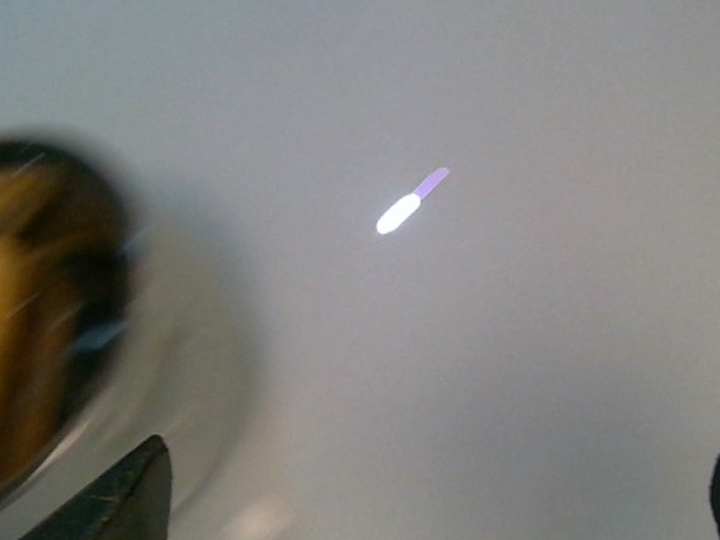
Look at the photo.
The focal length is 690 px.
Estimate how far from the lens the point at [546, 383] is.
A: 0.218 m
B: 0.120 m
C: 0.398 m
C
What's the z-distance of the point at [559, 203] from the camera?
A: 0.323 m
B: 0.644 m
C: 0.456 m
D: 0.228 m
C
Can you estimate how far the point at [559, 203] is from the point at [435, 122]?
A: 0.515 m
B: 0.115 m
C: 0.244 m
B
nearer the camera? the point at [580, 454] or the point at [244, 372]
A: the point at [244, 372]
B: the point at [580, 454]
B
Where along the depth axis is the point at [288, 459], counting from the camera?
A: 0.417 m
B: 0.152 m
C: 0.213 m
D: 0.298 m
A
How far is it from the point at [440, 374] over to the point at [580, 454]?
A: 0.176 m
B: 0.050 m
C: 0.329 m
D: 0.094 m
D
